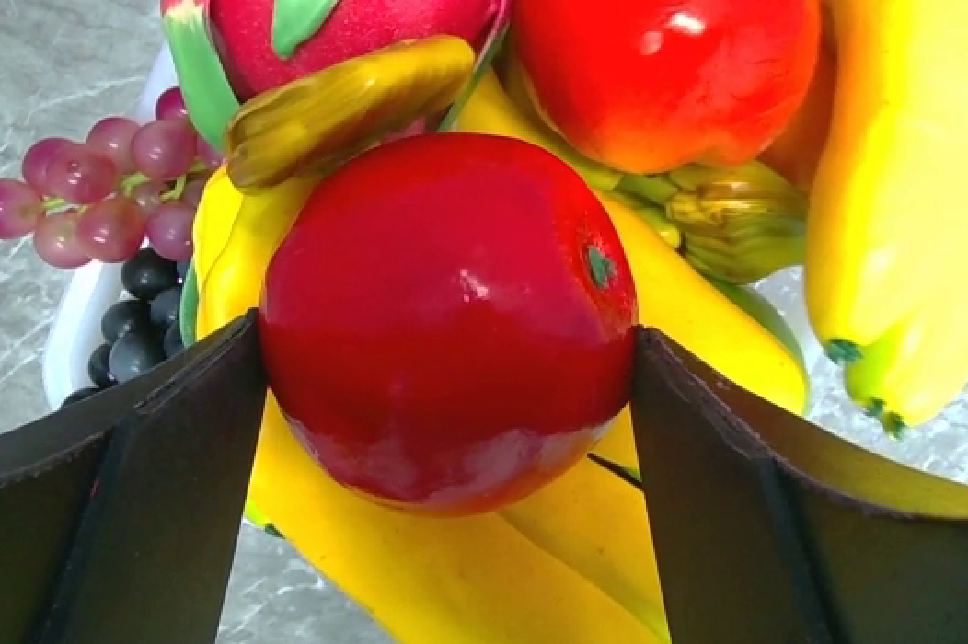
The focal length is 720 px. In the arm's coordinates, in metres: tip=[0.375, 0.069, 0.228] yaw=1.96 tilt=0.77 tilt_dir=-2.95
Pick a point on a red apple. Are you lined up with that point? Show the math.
Red apple: pixel (449, 310)
Spot straight below the gripper: (452, 336)
Gap right in the picture: about -0.004 m
Gap up in the picture: about 0.011 m
Picture right, in the arm's axes = (cos(yaw), sin(yaw)) = (cos(1.96), sin(1.96)) = (-0.379, 0.925)
Picture up, in the arm's axes = (-sin(yaw), cos(yaw)) = (-0.925, -0.379)
Move = gap right * picture right + gap up * picture up = -0.004 * (-0.379, 0.925) + 0.011 * (-0.925, -0.379) = (-0.009, -0.008) m
Goal = tip + move = (0.375, 0.069) + (-0.009, -0.008) = (0.366, 0.061) m
Length of the move = sqrt((-0.009)^2 + (-0.008)^2) = 0.012 m
Lined up (within 0.02 m)? 0.012 < 0.02, so yes
